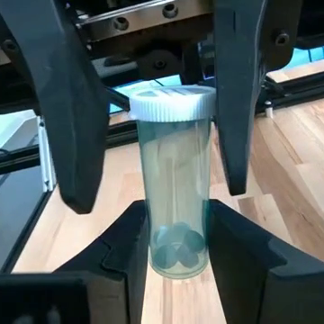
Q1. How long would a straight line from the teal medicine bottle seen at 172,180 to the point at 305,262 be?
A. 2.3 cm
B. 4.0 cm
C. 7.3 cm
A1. B.

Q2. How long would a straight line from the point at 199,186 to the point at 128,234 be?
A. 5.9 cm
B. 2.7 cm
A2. B.

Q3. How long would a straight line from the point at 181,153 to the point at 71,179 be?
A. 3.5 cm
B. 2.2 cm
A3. A.

